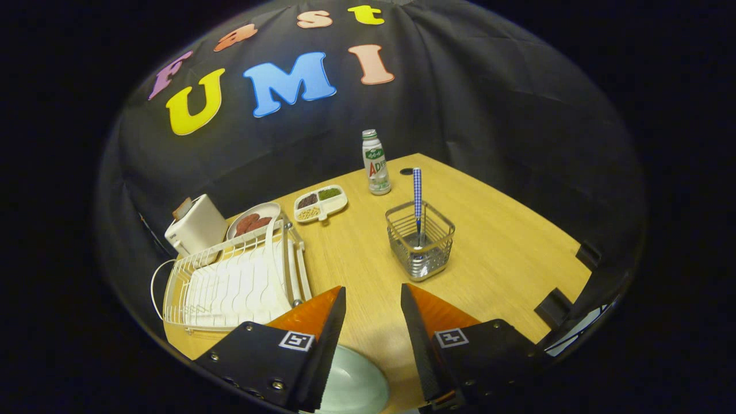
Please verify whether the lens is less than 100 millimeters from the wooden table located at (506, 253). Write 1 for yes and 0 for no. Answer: 0
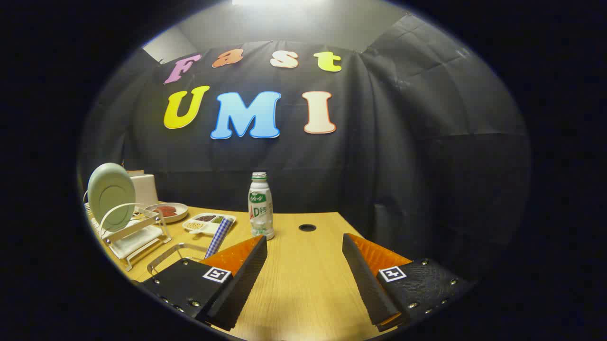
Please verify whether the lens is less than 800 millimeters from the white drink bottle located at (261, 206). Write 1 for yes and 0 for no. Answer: 1
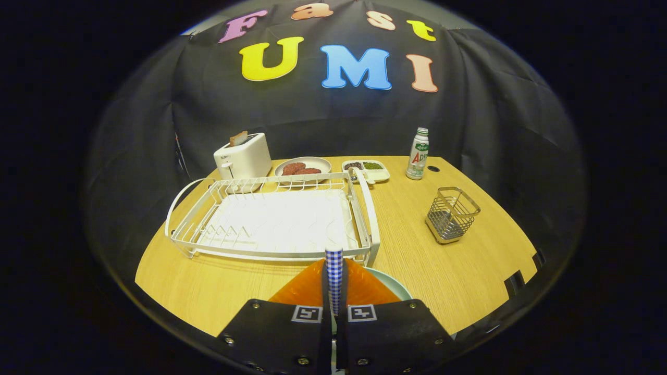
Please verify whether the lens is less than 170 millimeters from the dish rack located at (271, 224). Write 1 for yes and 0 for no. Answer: 0
